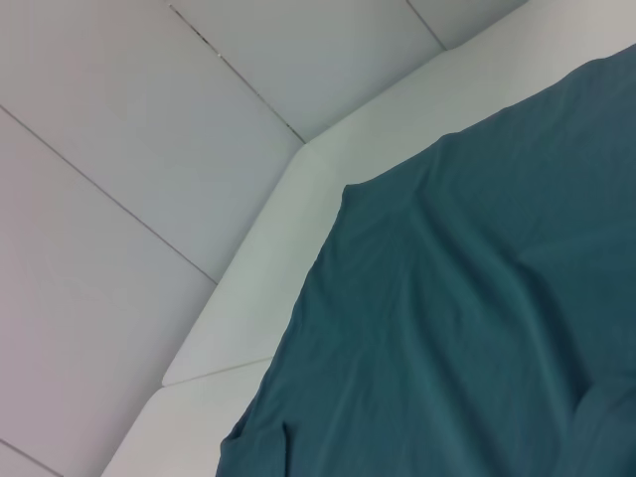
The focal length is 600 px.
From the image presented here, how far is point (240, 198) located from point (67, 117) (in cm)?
34.5

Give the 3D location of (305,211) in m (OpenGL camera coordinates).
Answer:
(-0.030, 0.051, -1.008)

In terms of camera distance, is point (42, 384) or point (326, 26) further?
point (326, 26)

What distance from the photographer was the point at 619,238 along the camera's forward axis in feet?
1.388

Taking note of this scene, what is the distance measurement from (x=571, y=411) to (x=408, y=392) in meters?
0.151

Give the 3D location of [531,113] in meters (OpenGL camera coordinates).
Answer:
(0.221, 0.136, -0.644)

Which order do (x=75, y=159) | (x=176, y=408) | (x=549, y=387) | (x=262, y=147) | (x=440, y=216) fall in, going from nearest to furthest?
1. (x=549, y=387)
2. (x=440, y=216)
3. (x=176, y=408)
4. (x=75, y=159)
5. (x=262, y=147)

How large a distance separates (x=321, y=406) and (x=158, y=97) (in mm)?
761

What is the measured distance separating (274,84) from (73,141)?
0.414m

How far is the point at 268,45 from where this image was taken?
1151 millimetres

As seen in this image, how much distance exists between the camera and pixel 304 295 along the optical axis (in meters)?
0.756

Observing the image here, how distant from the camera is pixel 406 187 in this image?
2.458ft

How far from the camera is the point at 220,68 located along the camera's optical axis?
47.70 inches

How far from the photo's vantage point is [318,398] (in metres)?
0.572

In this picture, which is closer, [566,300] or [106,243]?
[566,300]

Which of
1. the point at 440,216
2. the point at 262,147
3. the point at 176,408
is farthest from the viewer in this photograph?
the point at 262,147

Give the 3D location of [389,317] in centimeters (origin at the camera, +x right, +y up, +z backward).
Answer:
(6.3, -7.3, -57.7)

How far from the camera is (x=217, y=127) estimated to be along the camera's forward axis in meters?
1.189

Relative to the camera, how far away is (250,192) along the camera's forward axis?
1.216m

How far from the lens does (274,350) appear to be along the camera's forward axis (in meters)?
0.730

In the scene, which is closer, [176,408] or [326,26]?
[176,408]

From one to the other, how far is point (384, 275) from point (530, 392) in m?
0.269

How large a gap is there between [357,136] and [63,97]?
19.64 inches
